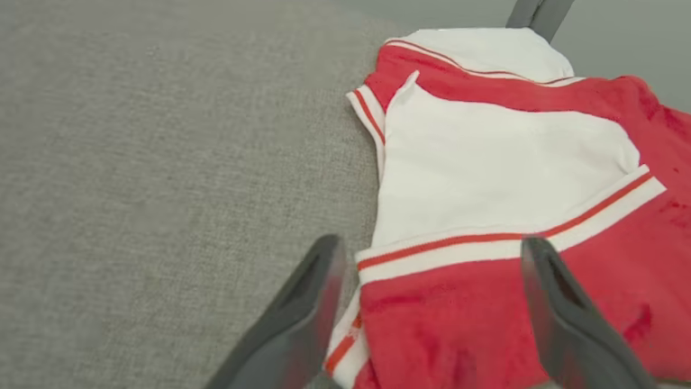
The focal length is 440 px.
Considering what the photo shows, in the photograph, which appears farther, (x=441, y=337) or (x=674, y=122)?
(x=674, y=122)

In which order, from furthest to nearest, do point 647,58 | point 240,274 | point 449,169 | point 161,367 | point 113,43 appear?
point 647,58 → point 113,43 → point 449,169 → point 240,274 → point 161,367

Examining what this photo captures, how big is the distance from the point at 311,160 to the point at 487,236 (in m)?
0.085

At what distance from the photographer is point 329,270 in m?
0.094

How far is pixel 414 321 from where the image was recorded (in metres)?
0.143

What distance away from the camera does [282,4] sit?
0.315m

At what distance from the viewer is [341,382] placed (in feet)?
0.433

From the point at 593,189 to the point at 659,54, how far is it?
58.3 centimetres

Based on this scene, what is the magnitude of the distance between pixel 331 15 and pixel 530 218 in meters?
0.209

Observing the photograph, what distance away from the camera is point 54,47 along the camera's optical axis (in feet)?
0.758

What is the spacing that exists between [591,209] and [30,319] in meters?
0.218

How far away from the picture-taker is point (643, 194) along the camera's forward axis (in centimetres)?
19.4

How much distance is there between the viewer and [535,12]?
59.8cm

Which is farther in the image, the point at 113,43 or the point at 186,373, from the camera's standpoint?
the point at 113,43

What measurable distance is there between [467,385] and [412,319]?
2.8 centimetres

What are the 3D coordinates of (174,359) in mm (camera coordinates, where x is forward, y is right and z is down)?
(137, -51, 50)

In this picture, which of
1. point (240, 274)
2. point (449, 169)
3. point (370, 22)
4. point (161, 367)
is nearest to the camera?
point (161, 367)

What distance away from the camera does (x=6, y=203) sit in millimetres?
166

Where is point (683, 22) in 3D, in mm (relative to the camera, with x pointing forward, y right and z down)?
(574, 488, -255)

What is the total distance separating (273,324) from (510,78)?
25.4cm

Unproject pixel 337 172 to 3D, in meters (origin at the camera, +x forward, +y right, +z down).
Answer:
(0.202, -0.003, -0.010)

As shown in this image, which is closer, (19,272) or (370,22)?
(19,272)

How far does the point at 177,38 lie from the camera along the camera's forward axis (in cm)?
25.4
